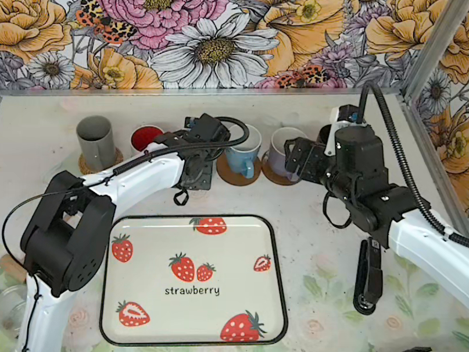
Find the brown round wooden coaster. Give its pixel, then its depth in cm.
(267, 171), 107.7 cm
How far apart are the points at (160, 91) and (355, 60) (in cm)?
55.3
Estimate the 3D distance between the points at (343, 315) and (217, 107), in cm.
61.4
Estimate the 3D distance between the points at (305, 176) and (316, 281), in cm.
26.7
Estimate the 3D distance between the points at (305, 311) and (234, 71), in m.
0.652
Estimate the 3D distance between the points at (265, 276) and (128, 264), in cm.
28.3
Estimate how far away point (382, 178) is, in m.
0.647
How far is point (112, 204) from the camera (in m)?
0.546
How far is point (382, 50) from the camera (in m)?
1.191
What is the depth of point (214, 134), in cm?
80.2
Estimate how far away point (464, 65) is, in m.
1.062
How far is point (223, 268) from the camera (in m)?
0.912
